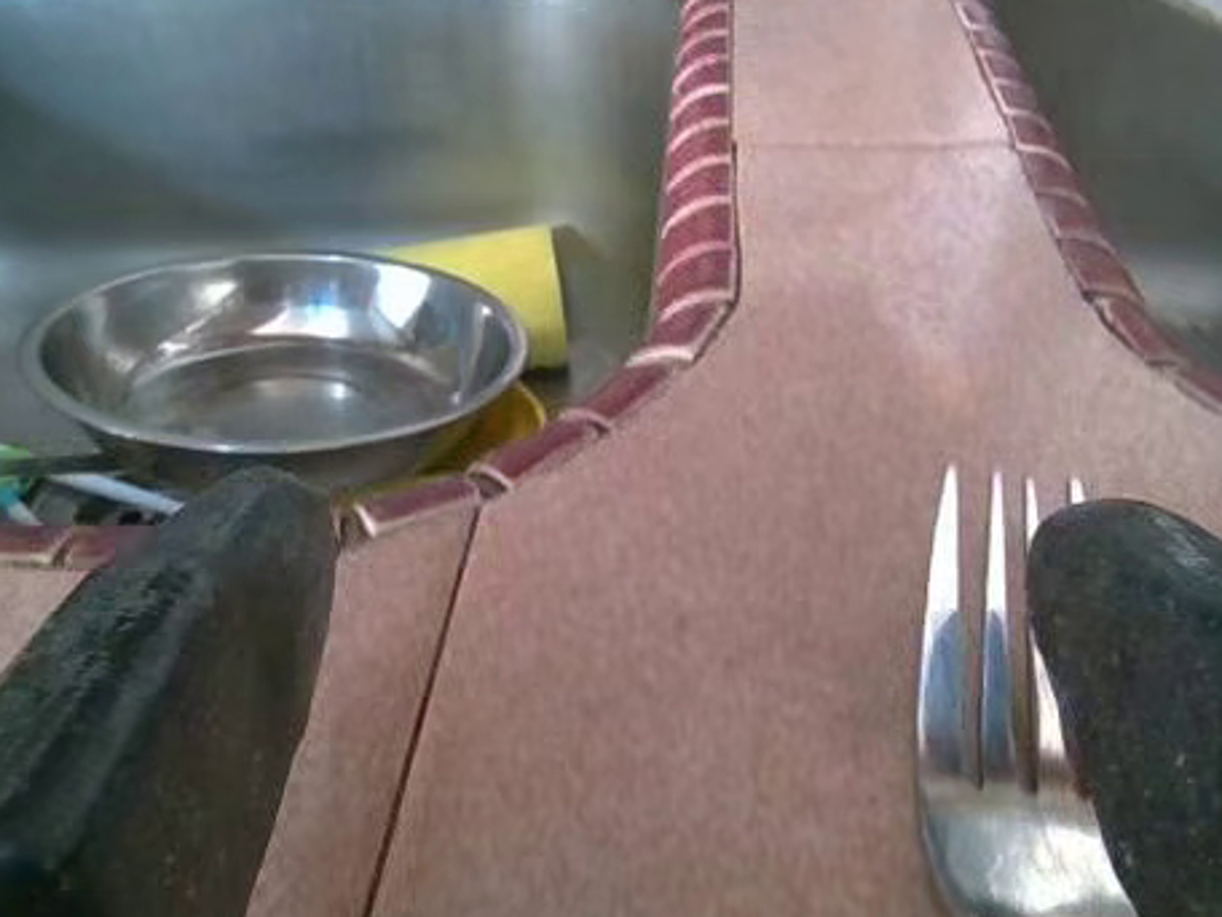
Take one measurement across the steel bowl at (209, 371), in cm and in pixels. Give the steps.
Real size ≈ 13.6 cm
Endpoints: (25, 371), (521, 371)
Size in the image = 521 - 25 = 496 px
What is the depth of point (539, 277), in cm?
44.7
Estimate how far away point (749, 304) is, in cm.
19.7
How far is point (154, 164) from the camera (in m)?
0.471
